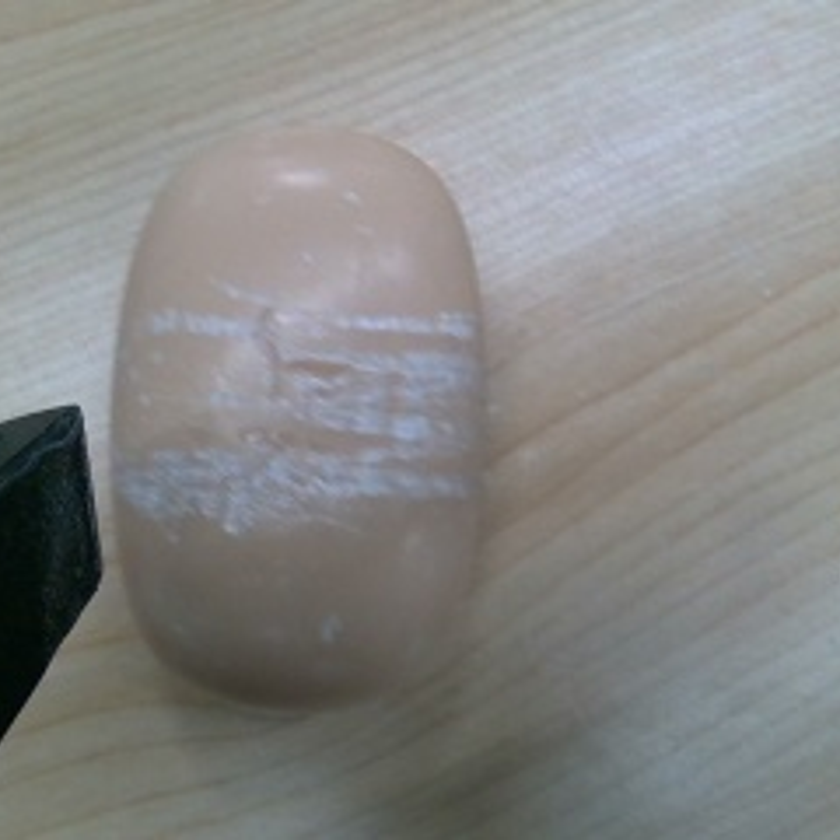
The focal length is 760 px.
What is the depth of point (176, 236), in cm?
11.7
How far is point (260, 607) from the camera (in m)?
0.110
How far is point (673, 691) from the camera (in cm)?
13.7
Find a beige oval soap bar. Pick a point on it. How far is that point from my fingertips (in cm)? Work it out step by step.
Where the fingertips would meet: pixel (457, 470), depth ≈ 11.4 cm
Beige oval soap bar: pixel (302, 397), depth ≈ 11.1 cm
Ahead = object depth − fingertip depth = 11.1 − 11.4 = -0.3 cm
Right of the fingertips ≈ -2.3 cm
Down from the fingertips ≈ -1.1 cm
Straight-line distance = √(ahead² + right² + down²) = √((-0.3)² + (-2.3)² + (-1.1)²) = 2.6 cm
